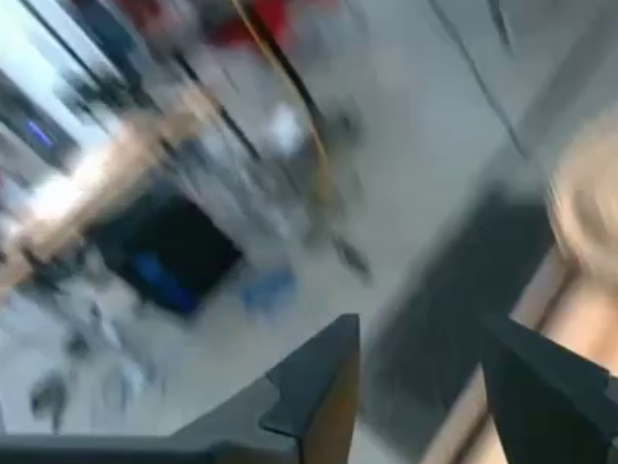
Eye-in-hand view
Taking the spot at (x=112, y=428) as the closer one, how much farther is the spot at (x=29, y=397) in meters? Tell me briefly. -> 0.65 m, approximately.
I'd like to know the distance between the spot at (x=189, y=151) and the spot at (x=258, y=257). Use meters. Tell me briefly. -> Estimated: 0.67 m.
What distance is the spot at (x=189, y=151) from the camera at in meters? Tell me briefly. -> Somewhere near 2.72 m.
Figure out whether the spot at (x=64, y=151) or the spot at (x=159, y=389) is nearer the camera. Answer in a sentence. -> The spot at (x=159, y=389) is closest.
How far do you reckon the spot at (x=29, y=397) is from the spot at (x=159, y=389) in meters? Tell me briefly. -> Just about 1.14 m.
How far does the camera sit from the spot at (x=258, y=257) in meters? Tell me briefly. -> 2.62 m or so.
